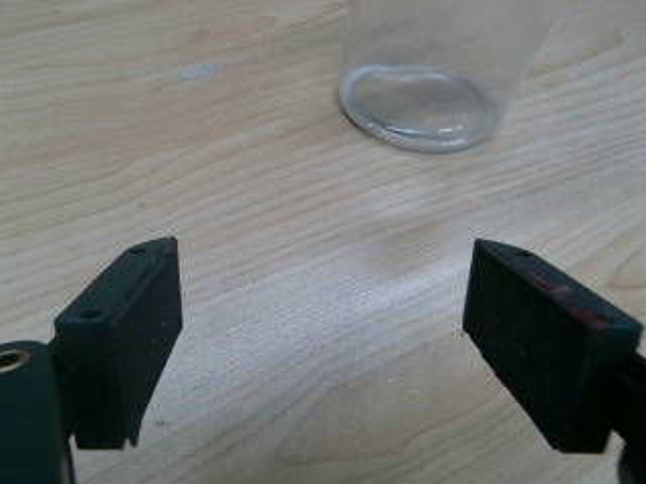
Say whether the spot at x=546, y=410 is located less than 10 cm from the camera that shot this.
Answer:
yep
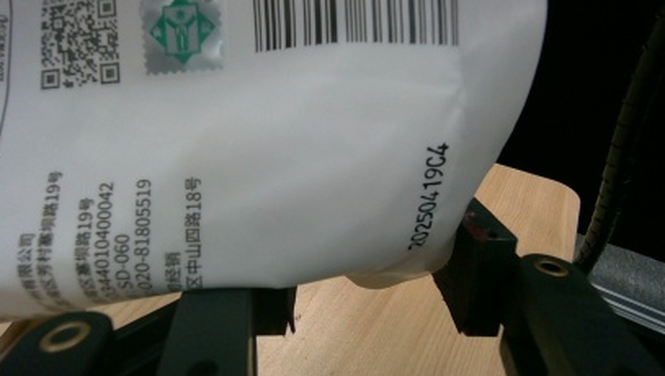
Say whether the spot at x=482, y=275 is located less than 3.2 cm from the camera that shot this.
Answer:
nope
